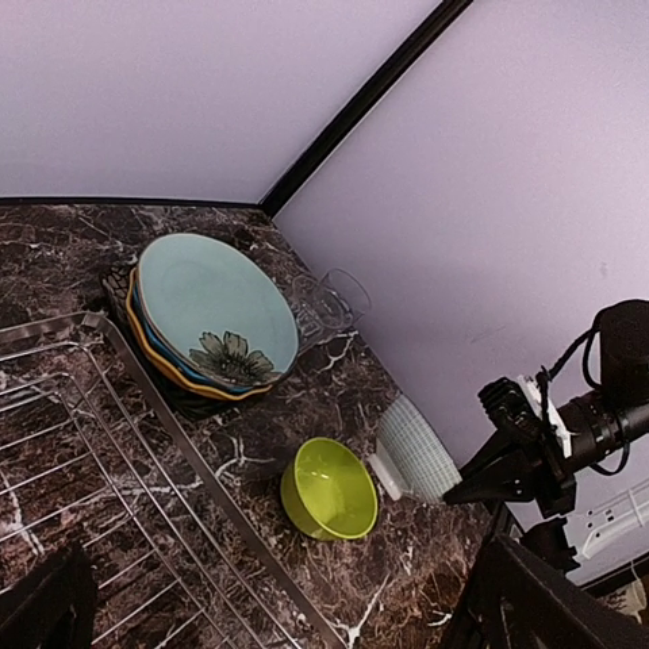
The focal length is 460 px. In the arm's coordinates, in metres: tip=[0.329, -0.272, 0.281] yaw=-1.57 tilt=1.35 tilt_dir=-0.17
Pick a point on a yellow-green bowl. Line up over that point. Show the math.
Yellow-green bowl: at (326, 486)
Going straight down, the gripper lands: below the picture
Error right in the picture ≈ 0.244 m
Error up in the picture ≈ 0.223 m
Picture right, in the arm's axes = (cos(yaw), sin(yaw)) = (cos(-1.57), sin(-1.57)) = (0.001, -1.000)
Picture up, in the arm's axes = (-sin(yaw), cos(yaw)) = (1.000, 0.001)
Move = error right * picture right + error up * picture up = 0.244 * (0.001, -1.000) + 0.223 * (1.000, 0.001) = (0.223, -0.244) m
New position = tip + move = (0.329, -0.272) + (0.223, -0.244) = (0.552, -0.516) m
Length of the move = sqrt(0.223^2 + (-0.244)^2) = 0.331 m
Lined up to begin with (within 0.02 m)? 0.331 >= 0.02, so no
